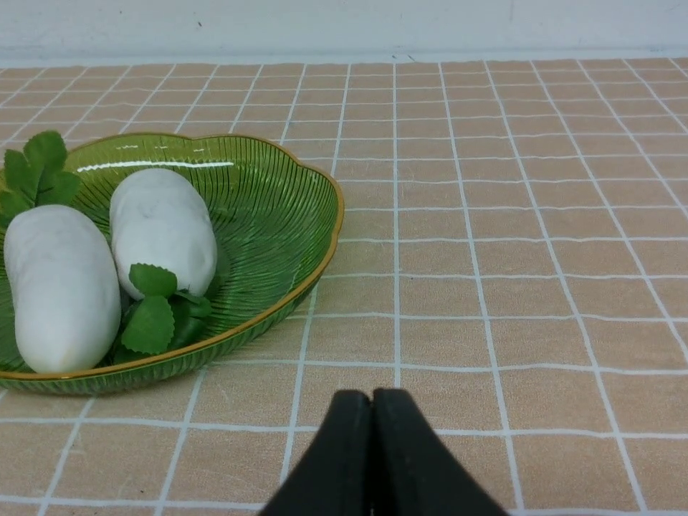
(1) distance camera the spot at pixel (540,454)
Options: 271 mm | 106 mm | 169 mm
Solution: 271 mm
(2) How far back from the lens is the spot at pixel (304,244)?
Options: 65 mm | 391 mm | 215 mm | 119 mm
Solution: 391 mm
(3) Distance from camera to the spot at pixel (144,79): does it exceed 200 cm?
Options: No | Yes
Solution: No
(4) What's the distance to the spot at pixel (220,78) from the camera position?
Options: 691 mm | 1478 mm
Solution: 691 mm
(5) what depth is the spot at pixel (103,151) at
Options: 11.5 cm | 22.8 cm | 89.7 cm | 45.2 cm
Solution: 45.2 cm
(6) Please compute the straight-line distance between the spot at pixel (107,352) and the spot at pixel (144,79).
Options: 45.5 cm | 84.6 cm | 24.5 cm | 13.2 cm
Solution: 45.5 cm
